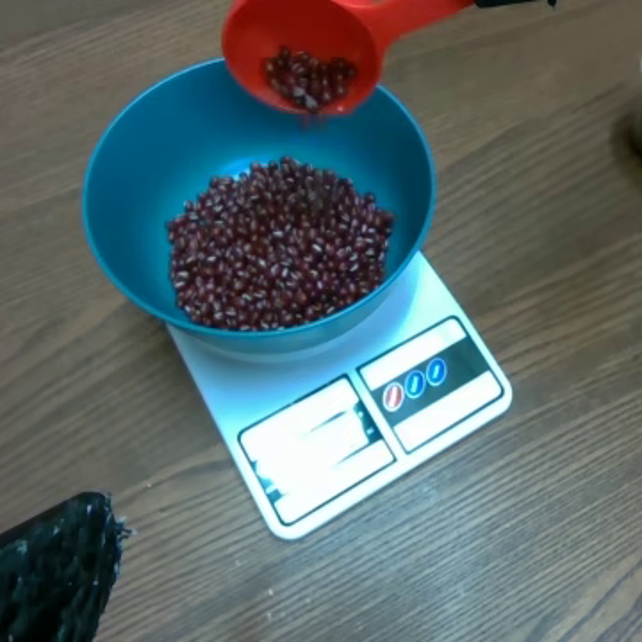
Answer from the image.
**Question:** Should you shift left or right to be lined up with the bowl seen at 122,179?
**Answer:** Should be left.

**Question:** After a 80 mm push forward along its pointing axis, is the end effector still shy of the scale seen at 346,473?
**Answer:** yes

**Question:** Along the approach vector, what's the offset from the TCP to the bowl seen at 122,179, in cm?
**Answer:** The bowl seen at 122,179 is 22.4 cm ahead.

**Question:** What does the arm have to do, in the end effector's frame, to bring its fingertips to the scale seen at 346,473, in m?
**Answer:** Move 0.029 m left, 0.134 m down and 0.168 m forward.

